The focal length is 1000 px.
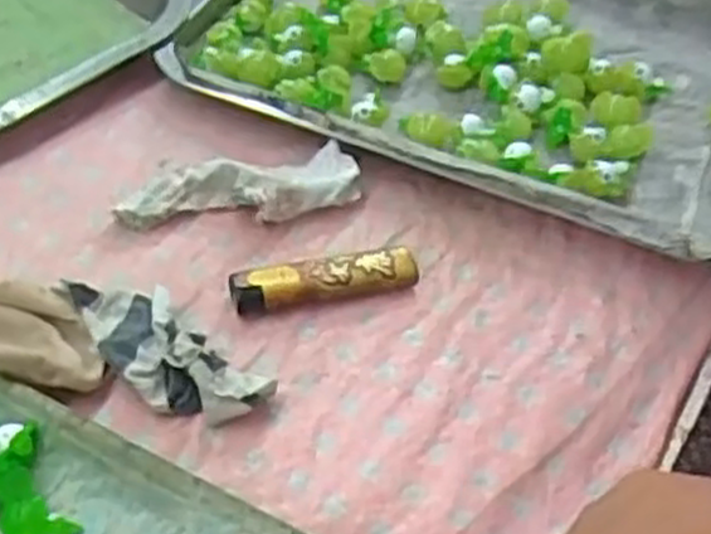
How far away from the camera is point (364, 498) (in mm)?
369

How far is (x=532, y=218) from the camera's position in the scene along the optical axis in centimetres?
47.2

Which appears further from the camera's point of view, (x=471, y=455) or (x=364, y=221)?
(x=364, y=221)

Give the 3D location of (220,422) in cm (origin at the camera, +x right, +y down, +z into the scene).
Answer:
(-5.2, 6.0, 37.9)

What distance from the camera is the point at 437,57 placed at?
0.53 m

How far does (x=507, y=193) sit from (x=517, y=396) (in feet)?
0.32

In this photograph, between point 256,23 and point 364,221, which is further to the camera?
point 256,23

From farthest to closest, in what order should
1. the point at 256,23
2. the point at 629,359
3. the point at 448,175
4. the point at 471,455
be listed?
the point at 256,23
the point at 448,175
the point at 629,359
the point at 471,455

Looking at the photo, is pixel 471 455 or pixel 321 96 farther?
pixel 321 96

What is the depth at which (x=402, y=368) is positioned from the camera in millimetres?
413

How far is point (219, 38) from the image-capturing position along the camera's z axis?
0.51 m

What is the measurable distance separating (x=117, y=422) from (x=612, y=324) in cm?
21.1

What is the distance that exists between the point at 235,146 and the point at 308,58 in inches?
2.44

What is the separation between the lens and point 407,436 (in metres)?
0.39

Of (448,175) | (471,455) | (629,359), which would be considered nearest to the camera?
(471,455)

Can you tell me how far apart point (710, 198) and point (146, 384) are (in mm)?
280

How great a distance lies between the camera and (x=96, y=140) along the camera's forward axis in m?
0.48

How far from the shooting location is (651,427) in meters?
0.41

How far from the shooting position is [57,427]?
1.157 feet

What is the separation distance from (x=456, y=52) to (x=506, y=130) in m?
0.06

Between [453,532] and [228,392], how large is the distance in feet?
0.32

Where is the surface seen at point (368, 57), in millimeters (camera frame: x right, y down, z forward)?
(6, -107, 523)

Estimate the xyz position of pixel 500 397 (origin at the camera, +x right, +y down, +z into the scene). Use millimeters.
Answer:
(58, 53, 409)
